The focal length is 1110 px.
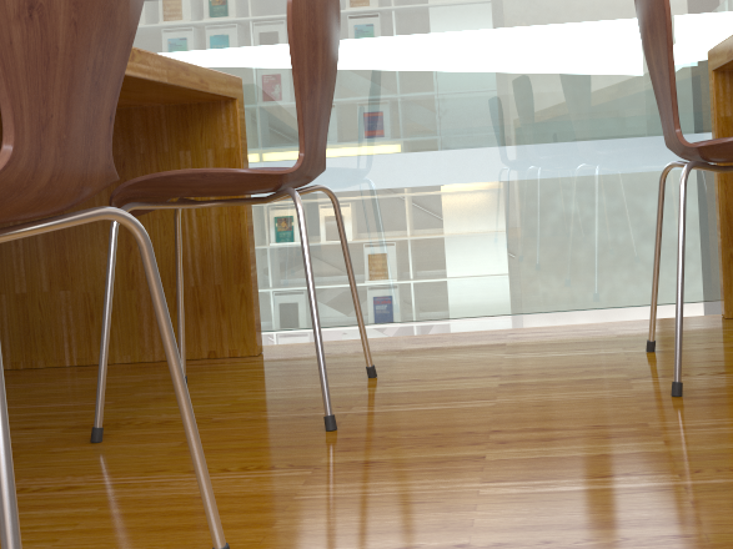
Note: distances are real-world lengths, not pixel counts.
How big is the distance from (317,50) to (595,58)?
92 centimetres

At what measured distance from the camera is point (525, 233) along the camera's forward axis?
2.50 metres

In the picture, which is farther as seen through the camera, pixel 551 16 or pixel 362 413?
pixel 551 16

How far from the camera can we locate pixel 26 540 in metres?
1.28

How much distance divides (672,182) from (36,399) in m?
1.41

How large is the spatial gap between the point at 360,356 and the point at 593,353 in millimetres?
496

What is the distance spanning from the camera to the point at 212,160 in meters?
2.41

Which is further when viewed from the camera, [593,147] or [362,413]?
[593,147]

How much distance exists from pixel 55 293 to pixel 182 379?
4.93 feet

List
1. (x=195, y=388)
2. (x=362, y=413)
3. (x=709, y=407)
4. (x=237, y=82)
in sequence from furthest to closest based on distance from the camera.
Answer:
(x=237, y=82) > (x=195, y=388) > (x=362, y=413) > (x=709, y=407)

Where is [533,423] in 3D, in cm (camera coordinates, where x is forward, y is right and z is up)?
(161, 24, -22)

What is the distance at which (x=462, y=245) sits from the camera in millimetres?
2515

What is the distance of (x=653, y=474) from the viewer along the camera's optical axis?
1302 mm

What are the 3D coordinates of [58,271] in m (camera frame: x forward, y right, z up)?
(2.49, -0.67, 0.01)

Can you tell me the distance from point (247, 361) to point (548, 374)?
28.1 inches

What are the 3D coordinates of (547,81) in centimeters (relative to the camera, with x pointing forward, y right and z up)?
(247, 41, 44)

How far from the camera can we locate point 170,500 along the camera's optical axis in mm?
1384

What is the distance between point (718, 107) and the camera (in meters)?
2.38

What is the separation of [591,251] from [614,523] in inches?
55.4

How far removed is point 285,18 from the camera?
2496 mm

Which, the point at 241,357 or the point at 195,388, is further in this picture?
the point at 241,357

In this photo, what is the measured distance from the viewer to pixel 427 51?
8.13ft

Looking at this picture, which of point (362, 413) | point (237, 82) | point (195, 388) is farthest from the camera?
point (237, 82)
